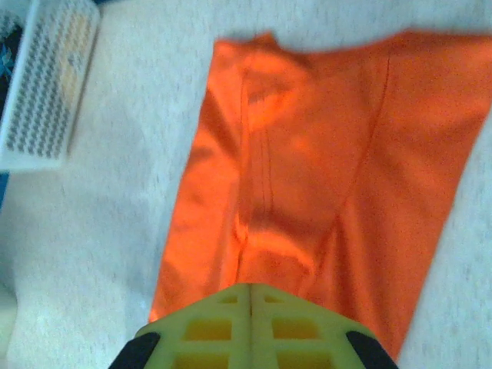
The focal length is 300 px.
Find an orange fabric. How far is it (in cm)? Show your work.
Position in the image: (328, 157)
Edge pixels: (192, 147), (449, 210)
Size in pixels = sqrt((449 - 192)**2 + (210 - 147)**2) = 265 px
Actual size ~ 25.0 cm
Depth = focal length * actual size / size in pixels = 300 * 25.0 / 265 = 28.3 cm
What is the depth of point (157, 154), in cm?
38.0
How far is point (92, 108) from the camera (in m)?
0.476
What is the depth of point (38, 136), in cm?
43.5
